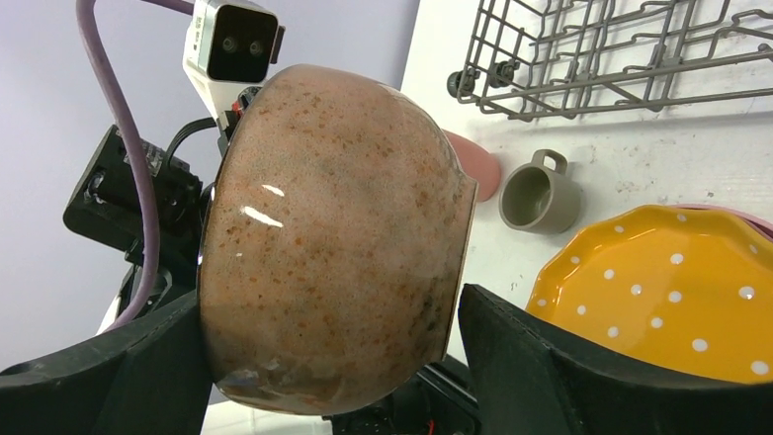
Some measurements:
Which direction and how far sideways to align the fingertips with the dish rack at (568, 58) (cm)?
right: 24 centimeters

how much left or right till im lined up with the scalloped orange-yellow plate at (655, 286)
I need it in cm.
right: 22 centimeters

How far must I push the gripper forward so the fingertips line up with the scalloped orange-yellow plate (cm)?
8 centimeters

Along the approach direction, how far is the dish rack past the fingertips (cm)?
36 centimeters

In this image, is the speckled terracotta bowl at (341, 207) less than 2.1 centimeters from the tips of the fingers?
no

